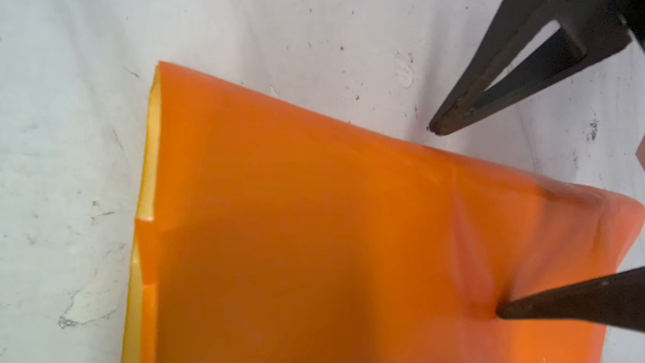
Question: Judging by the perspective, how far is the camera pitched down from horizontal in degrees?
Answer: 61 deg

